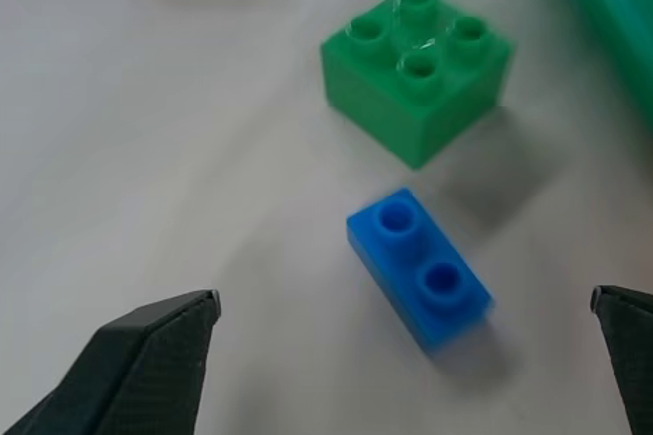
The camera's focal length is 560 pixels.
Query: Width of the green block at (415, 67) please. Round it. Don't use digits.
Result: Four centimetres
Query: If I'm looking through this camera, how far away is the green block at (415, 67)? Round it. Don't use digits.
Result: Thirteen centimetres
